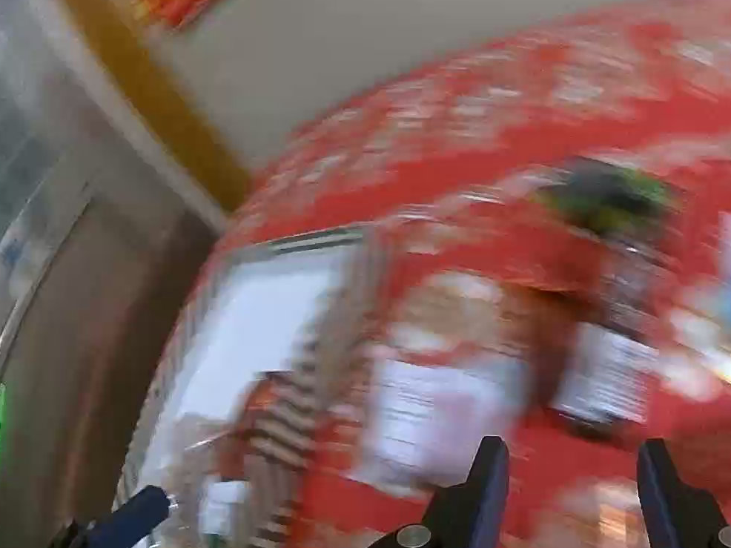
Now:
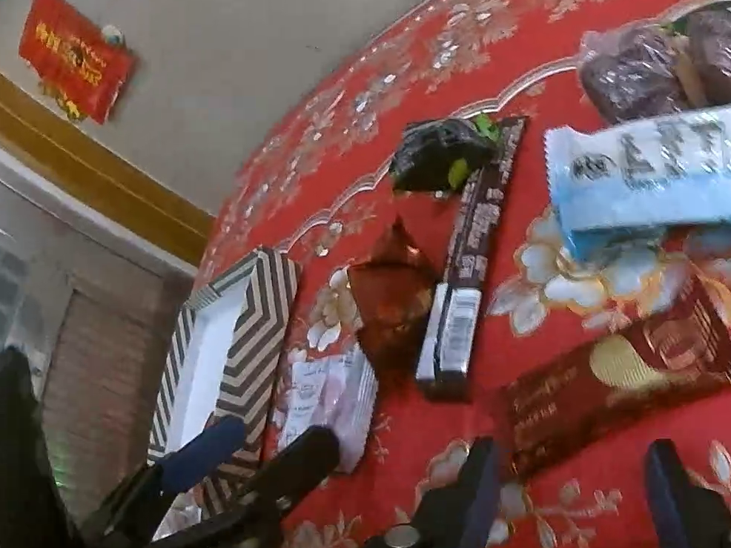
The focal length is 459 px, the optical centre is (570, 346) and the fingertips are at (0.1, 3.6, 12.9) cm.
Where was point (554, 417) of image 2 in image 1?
[711, 474]
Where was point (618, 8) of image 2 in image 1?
out of view
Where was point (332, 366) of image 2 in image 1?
[459, 379]
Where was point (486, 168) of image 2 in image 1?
[645, 226]
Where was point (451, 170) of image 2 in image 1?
[602, 215]
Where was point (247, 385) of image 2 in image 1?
[321, 367]
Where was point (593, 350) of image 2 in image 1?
out of view
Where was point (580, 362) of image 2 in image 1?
out of view
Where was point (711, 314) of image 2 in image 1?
out of view
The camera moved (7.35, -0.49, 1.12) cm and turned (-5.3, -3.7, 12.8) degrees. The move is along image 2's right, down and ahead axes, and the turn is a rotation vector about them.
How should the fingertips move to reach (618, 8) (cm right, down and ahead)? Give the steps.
In image 1: out of view, so can't triangulate
Depth by eye ≈ 21.7 cm
Right of the camera ≈ 2.9 cm
Down from the camera ≈ -20.1 cm
Offset = (right, down, depth) - fingertips = (2.9, -20.1, 21.7) - (0.1, 3.6, 12.9) = (2.8, -23.7, 8.8) cm
Would the fingertips close on that exact spot? no
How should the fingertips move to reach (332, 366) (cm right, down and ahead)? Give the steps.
In image 1: (459, 379)
Lens distortion: too large to triangulate
Depth by eye ≈ 18.1 cm
Right of the camera ≈ -10.4 cm
Down from the camera ≈ 0.9 cm
Offset = (right, down, depth) - fingertips = (-10.4, 0.9, 18.1) - (0.1, 3.6, 12.9) = (-10.5, -2.7, 5.2) cm
Would the fingertips close on that exact spot? no
